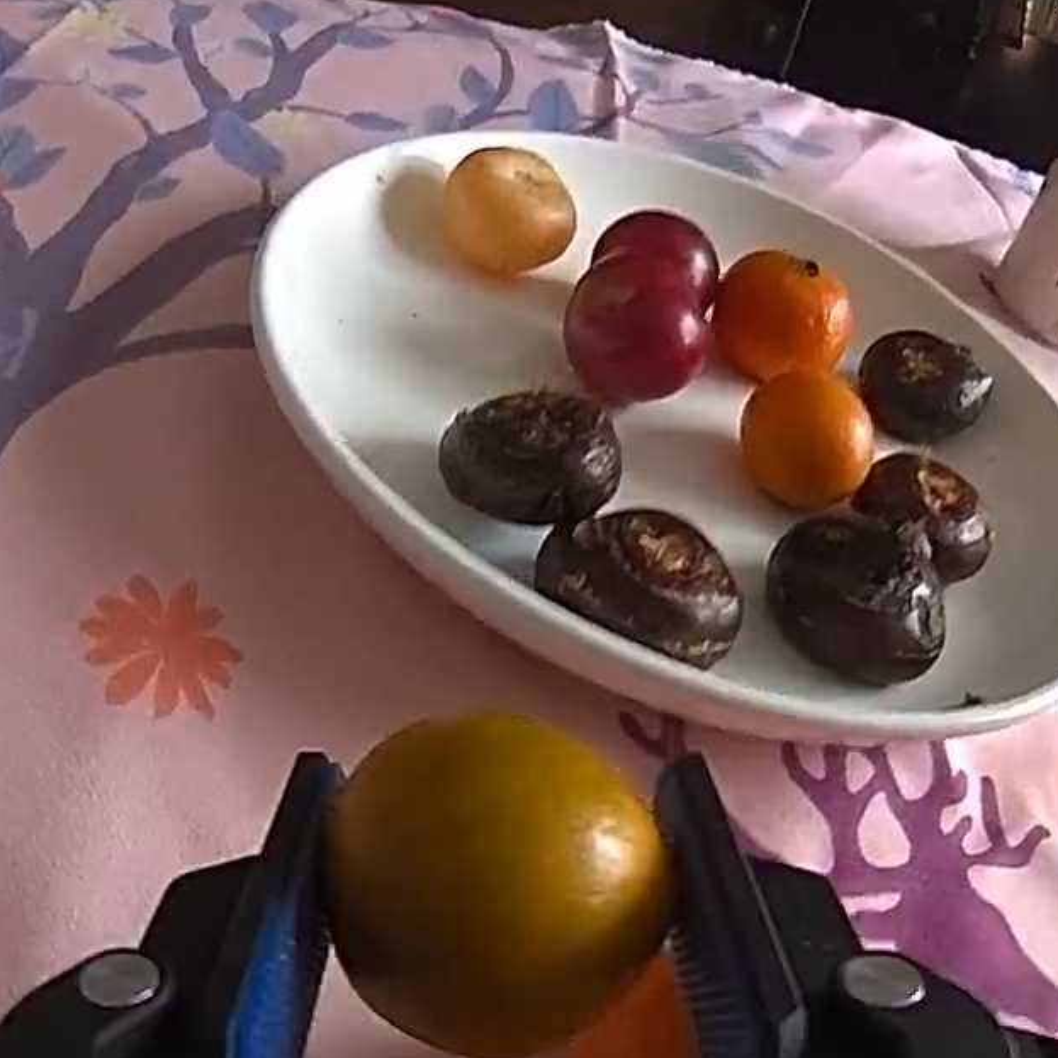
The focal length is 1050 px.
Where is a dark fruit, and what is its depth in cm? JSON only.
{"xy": [534, 455], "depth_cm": 22.3}
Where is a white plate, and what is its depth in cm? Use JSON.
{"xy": [374, 332], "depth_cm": 28.5}
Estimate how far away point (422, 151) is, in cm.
32.4
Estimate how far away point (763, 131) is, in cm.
50.9
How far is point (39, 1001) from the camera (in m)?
0.072
